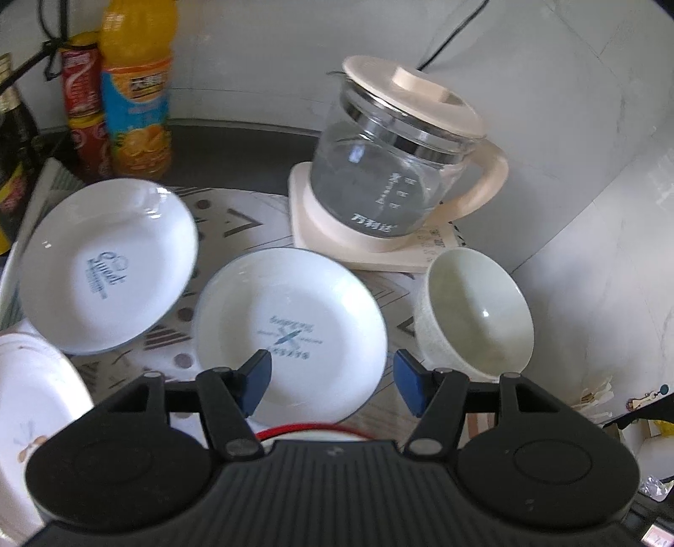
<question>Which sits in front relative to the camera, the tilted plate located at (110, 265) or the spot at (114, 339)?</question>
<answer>That would be the spot at (114, 339).</answer>
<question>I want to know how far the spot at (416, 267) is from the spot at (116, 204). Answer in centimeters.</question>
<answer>Approximately 35.7cm.</answer>
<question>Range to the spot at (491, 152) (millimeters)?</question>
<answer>It's roughly 281mm from the lens.</answer>
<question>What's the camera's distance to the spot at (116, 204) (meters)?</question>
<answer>It's roughly 0.283m from the lens.</answer>
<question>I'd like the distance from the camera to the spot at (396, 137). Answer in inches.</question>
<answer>Roughly 9.3in.</answer>
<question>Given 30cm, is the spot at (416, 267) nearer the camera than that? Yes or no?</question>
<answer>No</answer>
